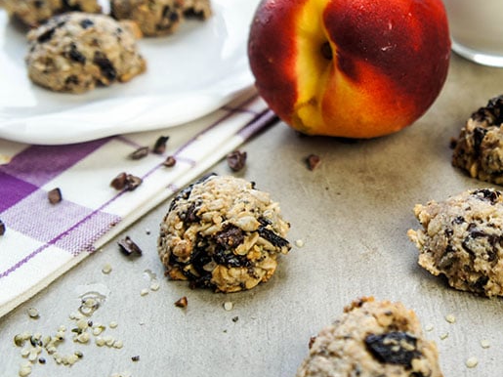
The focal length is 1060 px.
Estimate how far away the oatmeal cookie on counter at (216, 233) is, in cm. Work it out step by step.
Opposite edges: (157, 245), (291, 245)
Real span ~ 4.1 cm
Apparent span = 291 - 157 = 134 px
Depth = focal length * real span / apparent span = 1060 * 4.1 / 134 = 32.4 cm
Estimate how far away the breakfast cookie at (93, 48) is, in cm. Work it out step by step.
Opposite edges: (25, 60), (146, 61)
Real span ~ 4.5 cm
Apparent span = sqrt((146 - 25)**2 + (61 - 60)**2) = 121 px
Depth = focal length * real span / apparent span = 1060 * 4.5 / 121 = 39.4 cm
